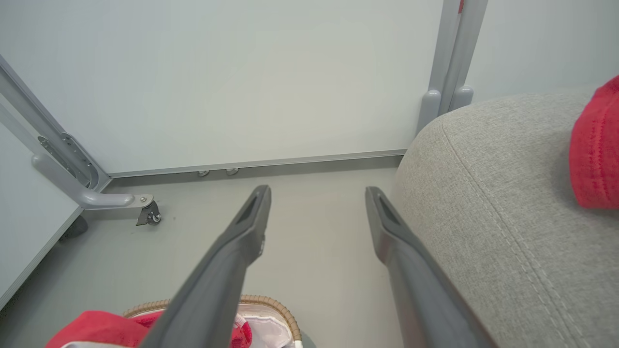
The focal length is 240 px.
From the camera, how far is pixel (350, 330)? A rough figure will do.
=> 17 in.
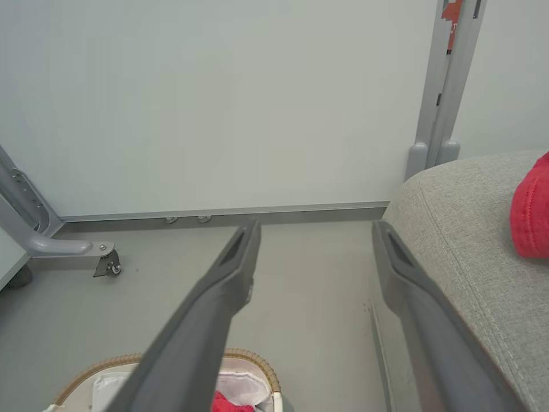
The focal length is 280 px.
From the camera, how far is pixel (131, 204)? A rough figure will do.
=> 32 in.
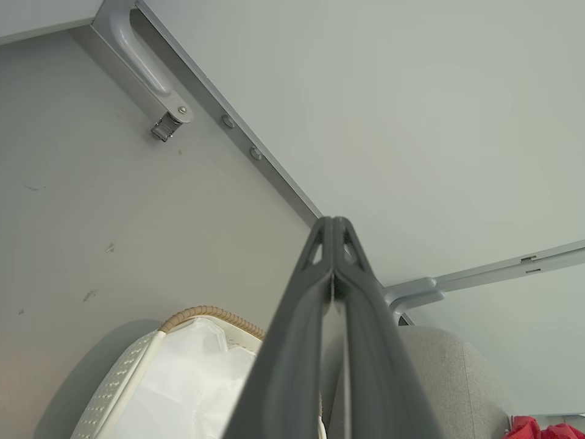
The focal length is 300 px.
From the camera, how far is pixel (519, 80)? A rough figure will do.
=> 20 in.
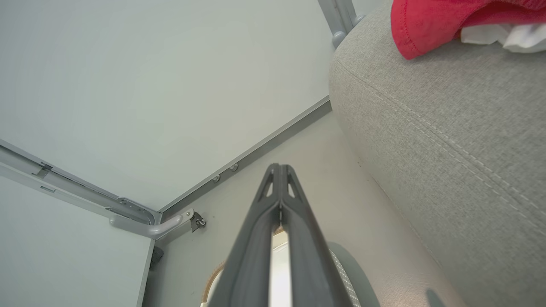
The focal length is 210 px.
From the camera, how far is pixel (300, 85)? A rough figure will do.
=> 27 in.
